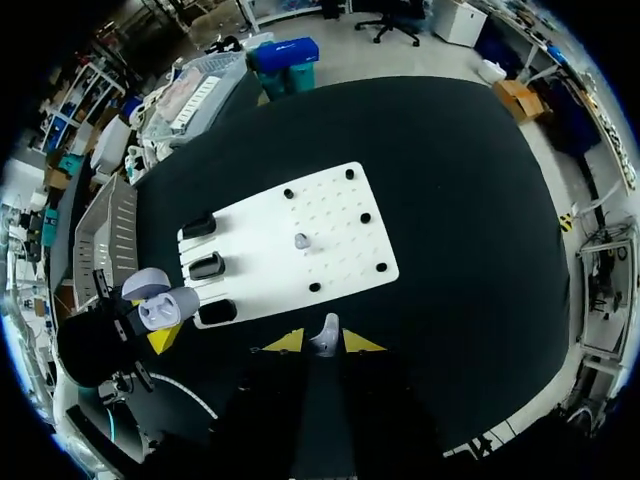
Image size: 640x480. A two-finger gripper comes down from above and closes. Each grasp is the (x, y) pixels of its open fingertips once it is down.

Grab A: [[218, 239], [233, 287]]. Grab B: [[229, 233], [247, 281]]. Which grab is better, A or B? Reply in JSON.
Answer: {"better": "A", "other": "slips"}

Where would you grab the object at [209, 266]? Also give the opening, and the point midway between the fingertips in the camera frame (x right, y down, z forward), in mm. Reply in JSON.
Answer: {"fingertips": [[209, 251], [216, 285]], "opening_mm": 49, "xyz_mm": [-152, 23, 259]}

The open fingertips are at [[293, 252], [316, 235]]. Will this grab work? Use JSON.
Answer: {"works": true}

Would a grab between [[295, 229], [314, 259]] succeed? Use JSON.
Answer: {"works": true}

